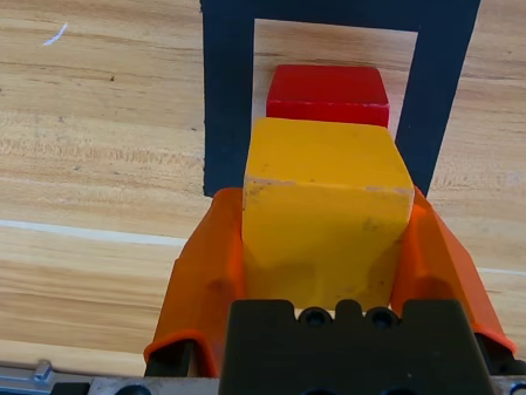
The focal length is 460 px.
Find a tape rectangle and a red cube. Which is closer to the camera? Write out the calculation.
Tape rectangle: at (227, 72), depth ≈ 18.6 cm
Red cube: at (328, 94), depth ≈ 15.2 cm
Compare the depths: 15.2 < 18.6
Closer to the camera: red cube
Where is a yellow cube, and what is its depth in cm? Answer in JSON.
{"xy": [326, 205], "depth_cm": 11.4}
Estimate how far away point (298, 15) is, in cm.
17.3
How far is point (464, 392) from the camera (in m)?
0.067
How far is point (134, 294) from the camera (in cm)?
25.1
